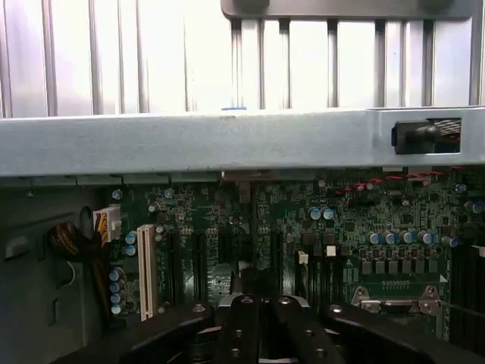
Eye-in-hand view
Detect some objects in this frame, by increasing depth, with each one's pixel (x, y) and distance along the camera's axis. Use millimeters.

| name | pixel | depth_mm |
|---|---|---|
| white expansion slot | [145, 233] | 225 |
| blue capacitor | [424, 236] | 226 |
| blue capacitor | [327, 213] | 227 |
| blue capacitor | [389, 237] | 227 |
| blue capacitor | [451, 242] | 227 |
| blue capacitor | [372, 237] | 227 |
| blue capacitor | [314, 212] | 228 |
| black memory slot | [276, 252] | 230 |
| blue capacitor | [130, 239] | 231 |
| black memory slot | [337, 263] | 231 |
| blue capacitor | [129, 249] | 232 |
| black memory slot | [325, 264] | 232 |
| black memory slot | [225, 250] | 234 |
| black memory slot | [470, 290] | 235 |
| black memory slot | [198, 249] | 235 |
| green circuit board | [336, 234] | 235 |
| black memory slot | [174, 258] | 235 |
| blue capacitor | [116, 309] | 235 |
| black memory slot | [313, 290] | 236 |

